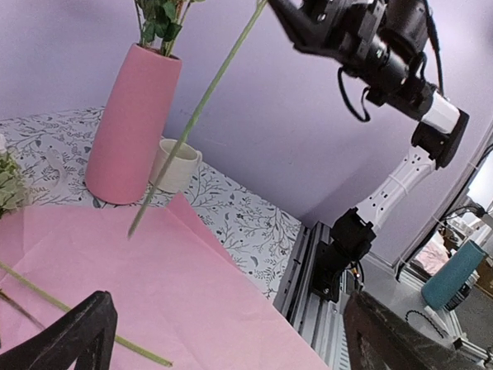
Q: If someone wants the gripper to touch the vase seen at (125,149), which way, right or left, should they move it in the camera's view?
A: Left
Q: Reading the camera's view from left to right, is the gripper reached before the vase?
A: No
